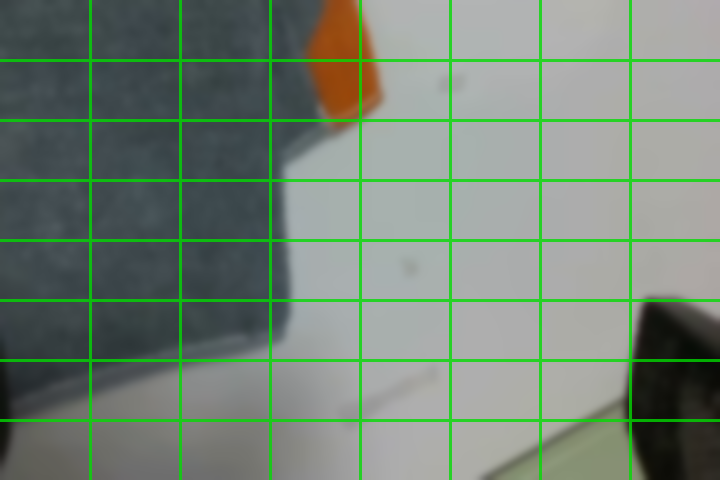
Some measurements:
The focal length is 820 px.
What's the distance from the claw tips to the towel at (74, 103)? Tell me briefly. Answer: About 137 mm straight-line.
